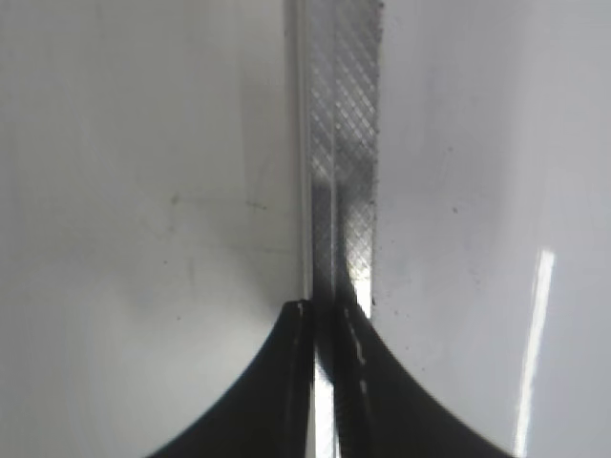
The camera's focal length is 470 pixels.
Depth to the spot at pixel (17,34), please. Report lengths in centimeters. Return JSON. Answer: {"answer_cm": 9.2}
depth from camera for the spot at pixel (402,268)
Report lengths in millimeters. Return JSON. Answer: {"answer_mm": 112}
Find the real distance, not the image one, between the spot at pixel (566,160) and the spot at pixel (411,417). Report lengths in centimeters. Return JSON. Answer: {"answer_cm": 6.9}
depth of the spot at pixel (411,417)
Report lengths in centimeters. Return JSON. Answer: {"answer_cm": 7.1}
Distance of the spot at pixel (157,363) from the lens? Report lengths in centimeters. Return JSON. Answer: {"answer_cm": 11.6}
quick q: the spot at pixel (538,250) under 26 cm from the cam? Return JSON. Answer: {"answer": true}
